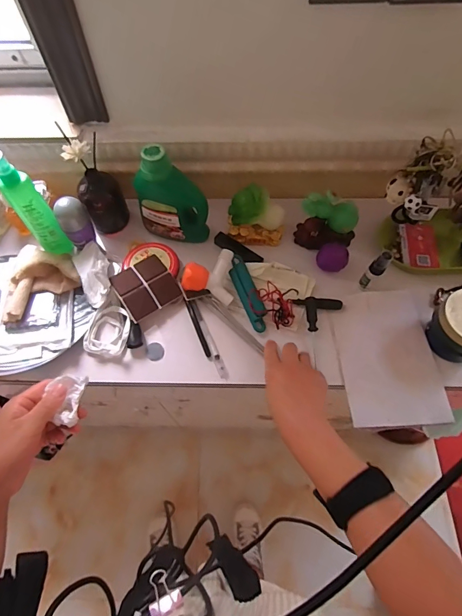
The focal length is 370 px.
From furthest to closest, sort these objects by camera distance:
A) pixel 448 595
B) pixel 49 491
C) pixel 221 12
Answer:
pixel 49 491 > pixel 221 12 > pixel 448 595

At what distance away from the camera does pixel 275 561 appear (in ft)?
4.04

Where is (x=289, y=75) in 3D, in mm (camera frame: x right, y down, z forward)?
(86, -347, 539)

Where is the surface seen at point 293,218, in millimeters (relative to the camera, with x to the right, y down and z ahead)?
(101, -150, 614)

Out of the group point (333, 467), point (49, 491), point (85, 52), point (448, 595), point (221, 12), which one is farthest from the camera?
point (49, 491)

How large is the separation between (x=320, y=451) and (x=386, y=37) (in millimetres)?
526

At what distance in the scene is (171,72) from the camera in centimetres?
54.0

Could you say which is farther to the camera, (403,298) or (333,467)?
(403,298)

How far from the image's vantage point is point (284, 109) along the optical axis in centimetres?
55.5

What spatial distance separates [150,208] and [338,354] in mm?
360

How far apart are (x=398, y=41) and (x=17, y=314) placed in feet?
2.09

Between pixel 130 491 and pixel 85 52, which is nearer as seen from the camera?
pixel 85 52

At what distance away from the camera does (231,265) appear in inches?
22.79

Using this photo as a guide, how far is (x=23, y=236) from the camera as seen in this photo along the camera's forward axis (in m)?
0.63

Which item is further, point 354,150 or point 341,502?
point 354,150

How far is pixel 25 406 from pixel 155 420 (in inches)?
27.69

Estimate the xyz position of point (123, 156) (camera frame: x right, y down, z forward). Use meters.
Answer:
(-0.172, -0.243, 0.572)

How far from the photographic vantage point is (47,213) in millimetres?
523

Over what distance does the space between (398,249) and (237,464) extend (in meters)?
1.01

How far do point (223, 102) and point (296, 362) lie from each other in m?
0.41

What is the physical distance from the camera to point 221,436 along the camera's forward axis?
1370 millimetres

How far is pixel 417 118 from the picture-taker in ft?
1.77

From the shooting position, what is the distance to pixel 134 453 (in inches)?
54.76
